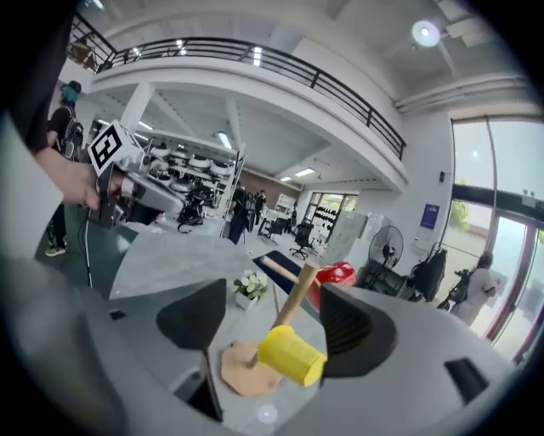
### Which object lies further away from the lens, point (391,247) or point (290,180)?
Point (290,180)

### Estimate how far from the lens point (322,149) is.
2.30 meters

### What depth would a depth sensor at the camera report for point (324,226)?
5.06 meters

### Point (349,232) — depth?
2.94 meters

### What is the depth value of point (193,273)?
0.49 meters

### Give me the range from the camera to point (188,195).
1.56 meters

